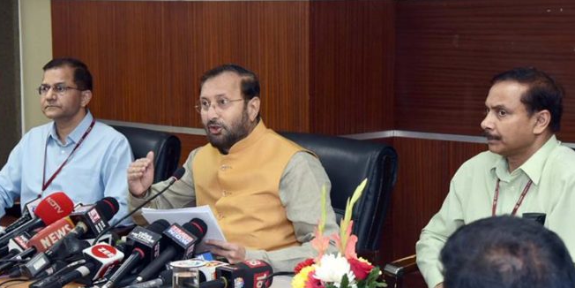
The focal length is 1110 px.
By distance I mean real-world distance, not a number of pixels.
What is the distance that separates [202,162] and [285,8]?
0.96 meters

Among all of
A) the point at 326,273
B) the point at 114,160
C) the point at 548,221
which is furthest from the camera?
the point at 114,160

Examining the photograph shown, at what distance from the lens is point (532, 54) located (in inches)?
173

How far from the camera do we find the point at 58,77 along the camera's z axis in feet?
15.0

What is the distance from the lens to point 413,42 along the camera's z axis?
4804 millimetres

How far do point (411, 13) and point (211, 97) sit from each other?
4.44 feet

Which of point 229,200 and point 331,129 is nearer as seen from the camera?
point 229,200

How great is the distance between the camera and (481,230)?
1487mm

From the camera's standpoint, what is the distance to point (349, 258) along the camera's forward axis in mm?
2607

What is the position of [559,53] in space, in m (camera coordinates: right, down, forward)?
(1.06, -0.35, 4.30)

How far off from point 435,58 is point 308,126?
642mm

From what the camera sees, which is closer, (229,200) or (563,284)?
(563,284)

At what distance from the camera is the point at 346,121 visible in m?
4.73

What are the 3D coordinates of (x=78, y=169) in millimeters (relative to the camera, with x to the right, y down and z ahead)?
(-849, 102, 4474)

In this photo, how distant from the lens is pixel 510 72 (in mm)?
3391

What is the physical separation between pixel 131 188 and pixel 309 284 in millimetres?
1329

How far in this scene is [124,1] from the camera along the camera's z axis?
5.23m

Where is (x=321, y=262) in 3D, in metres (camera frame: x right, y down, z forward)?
(0.08, 0.28, 2.59)

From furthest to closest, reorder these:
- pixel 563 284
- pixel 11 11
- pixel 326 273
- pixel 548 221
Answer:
pixel 11 11, pixel 548 221, pixel 326 273, pixel 563 284

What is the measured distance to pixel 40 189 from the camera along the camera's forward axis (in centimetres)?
454

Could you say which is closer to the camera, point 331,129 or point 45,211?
point 45,211

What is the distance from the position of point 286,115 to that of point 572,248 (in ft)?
5.67

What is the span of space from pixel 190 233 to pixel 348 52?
1730 mm
